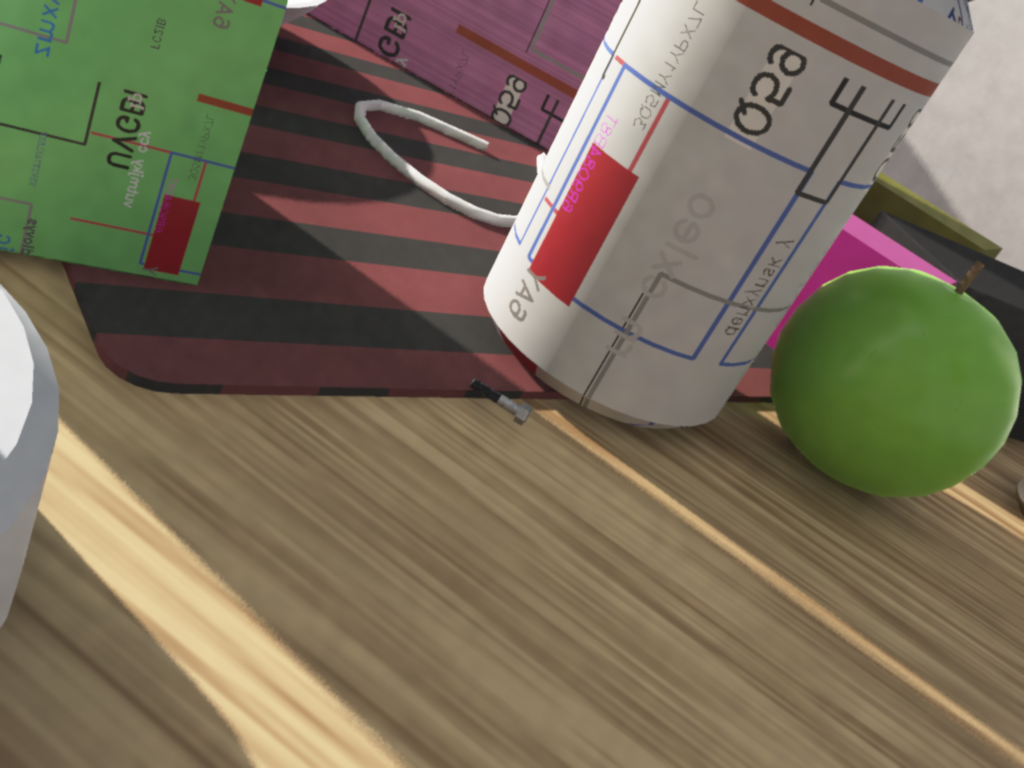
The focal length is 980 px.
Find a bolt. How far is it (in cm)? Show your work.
Position in the image: (503, 402)
Endpoints: (473, 381), (527, 417)
Span in pixels = sqrt((527 - 473)^2 + (417 - 381)^2) = 65 px
True span: about 1.6 cm
Depth = focal length * true span / span in pixels = 980 * 1.6 / 65 = 24.1 cm
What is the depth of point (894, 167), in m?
3.320
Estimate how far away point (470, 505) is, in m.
0.213
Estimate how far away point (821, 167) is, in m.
0.228
